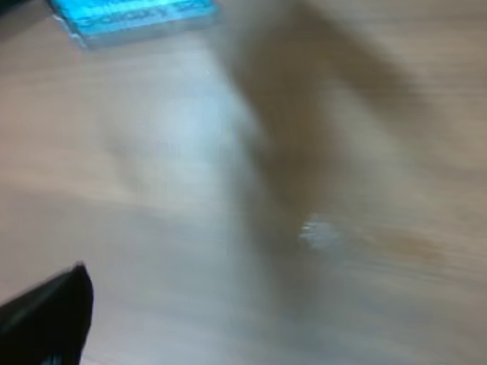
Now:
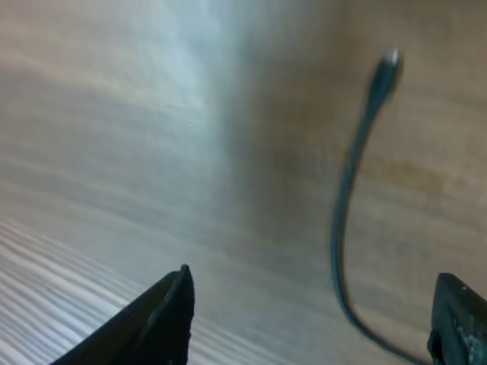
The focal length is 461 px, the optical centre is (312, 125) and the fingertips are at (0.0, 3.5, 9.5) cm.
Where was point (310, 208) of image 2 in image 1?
[314, 285]
